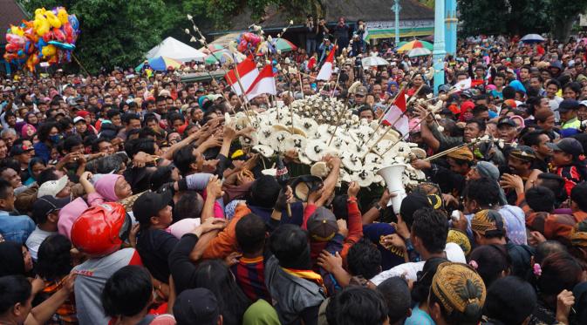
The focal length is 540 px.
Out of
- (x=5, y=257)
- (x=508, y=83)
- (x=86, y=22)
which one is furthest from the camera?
(x=86, y=22)

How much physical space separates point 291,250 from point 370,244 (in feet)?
1.77

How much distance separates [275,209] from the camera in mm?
3672

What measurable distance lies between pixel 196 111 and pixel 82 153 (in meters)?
2.55

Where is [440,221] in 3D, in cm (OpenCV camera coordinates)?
(87, 35, 320)

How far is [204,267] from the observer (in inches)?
119

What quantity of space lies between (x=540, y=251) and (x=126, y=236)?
2.79m

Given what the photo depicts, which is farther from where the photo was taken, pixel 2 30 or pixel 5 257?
pixel 2 30

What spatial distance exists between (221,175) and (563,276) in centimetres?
294

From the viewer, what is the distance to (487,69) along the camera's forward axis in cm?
1429

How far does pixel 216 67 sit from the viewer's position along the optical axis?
64.7 ft

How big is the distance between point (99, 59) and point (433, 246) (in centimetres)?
2367

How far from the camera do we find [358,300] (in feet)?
7.97

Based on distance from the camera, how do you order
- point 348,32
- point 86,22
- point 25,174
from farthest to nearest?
point 348,32, point 86,22, point 25,174

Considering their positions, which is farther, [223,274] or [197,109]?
[197,109]

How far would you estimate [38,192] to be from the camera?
467 centimetres

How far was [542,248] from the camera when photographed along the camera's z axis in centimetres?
349

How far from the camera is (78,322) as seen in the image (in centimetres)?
332

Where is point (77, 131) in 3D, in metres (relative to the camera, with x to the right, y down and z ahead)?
(-3.46, -0.50, 8.60)

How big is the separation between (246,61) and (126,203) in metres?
1.85

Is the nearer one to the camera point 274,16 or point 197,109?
point 197,109

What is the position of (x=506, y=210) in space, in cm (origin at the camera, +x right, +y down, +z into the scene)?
(160, 36, 404)

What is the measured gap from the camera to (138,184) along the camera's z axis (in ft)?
16.7
